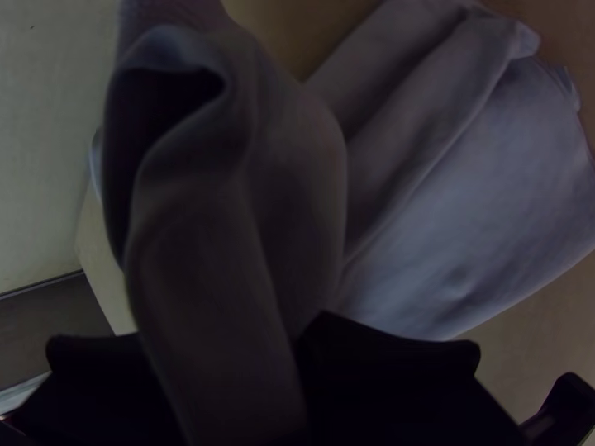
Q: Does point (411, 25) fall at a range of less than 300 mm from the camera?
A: yes
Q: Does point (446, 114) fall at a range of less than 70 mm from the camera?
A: no
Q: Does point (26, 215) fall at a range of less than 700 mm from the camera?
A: yes
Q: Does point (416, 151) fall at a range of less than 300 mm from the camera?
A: yes
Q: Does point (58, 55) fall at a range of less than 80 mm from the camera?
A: no
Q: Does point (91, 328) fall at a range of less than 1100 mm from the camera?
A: yes
